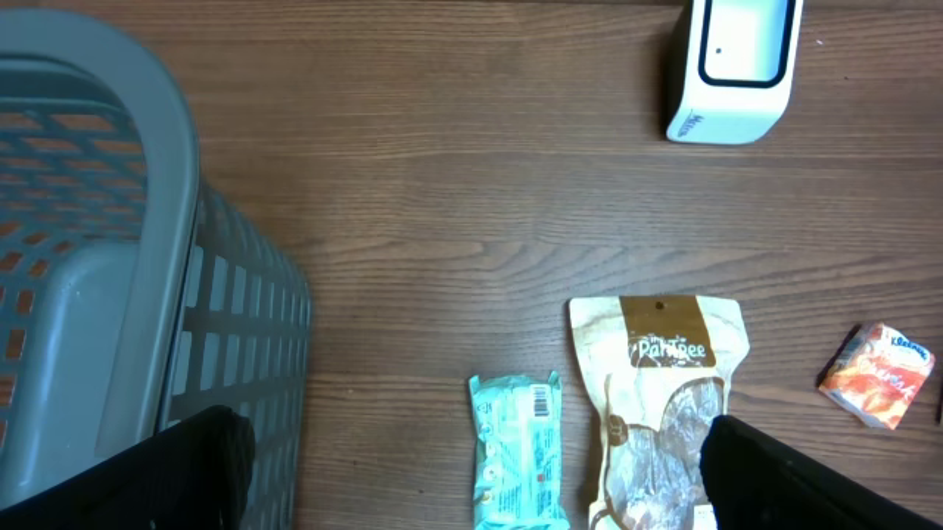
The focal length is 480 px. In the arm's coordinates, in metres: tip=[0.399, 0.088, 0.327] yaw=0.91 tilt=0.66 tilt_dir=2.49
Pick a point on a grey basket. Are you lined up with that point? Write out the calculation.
Grey basket: at (155, 301)
Spot straight below the gripper: (473, 381)
Error right in the picture ~ -0.087 m
Error up in the picture ~ 0.031 m
Picture right, in the arm's axes = (cos(yaw), sin(yaw)) = (cos(0.91), sin(0.91)) = (0.614, 0.790)
Picture up, in the arm's axes = (-sin(yaw), cos(yaw)) = (-0.790, 0.614)
Move = error right * picture right + error up * picture up = -0.087 * (0.614, 0.790) + 0.031 * (-0.790, 0.614) = (-0.078, -0.050) m
New position = tip + move = (0.399, 0.088) + (-0.078, -0.050) = (0.321, 0.038) m
Distance to move = sqrt((-0.078)**2 + (-0.050)**2) = 0.093 m
Lined up (within 0.02 m)? 0.093 >= 0.02, so no
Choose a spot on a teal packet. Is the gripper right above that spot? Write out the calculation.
Teal packet: at (516, 402)
Spot straight below the gripper: (473, 381)
Error right in the picture ~ 0.035 m
Error up in the picture ~ -0.016 m
Picture right, in the arm's axes = (cos(yaw), sin(yaw)) = (cos(0.91), sin(0.91)) = (0.614, 0.790)
Picture up, in the arm's axes = (-sin(yaw), cos(yaw)) = (-0.790, 0.614)
Move = error right * picture right + error up * picture up = 0.035 * (0.614, 0.790) + (-0.016) * (-0.790, 0.614) = (0.034, 0.018) m
New position = tip + move = (0.399, 0.088) + (0.034, 0.018) = (0.433, 0.106) m
Distance to move = sqrt(0.034**2 + 0.018**2) = 0.038 m
Lined up (within 0.02 m)? 0.038 >= 0.02, so no
